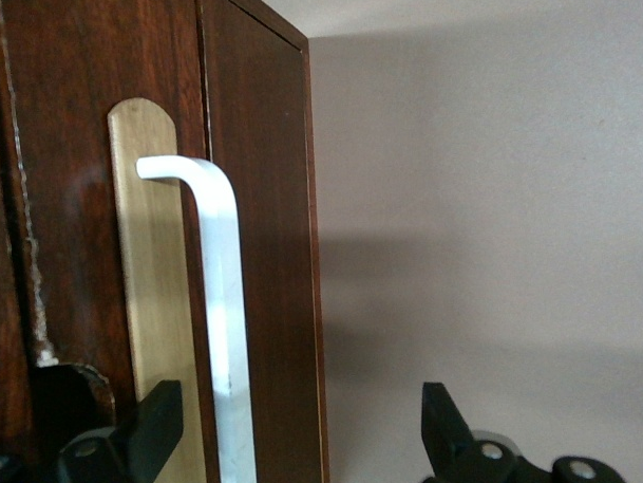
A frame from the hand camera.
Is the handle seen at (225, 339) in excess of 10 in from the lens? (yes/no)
no
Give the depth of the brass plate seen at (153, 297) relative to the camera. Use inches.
5.8 in
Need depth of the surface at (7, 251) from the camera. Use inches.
4.2 in
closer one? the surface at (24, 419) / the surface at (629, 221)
the surface at (24, 419)
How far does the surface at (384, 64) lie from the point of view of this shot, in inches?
10.2 in
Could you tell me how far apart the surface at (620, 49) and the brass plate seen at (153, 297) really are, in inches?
10.0 in
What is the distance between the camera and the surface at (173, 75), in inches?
6.4 in
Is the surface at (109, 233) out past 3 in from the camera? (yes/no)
yes
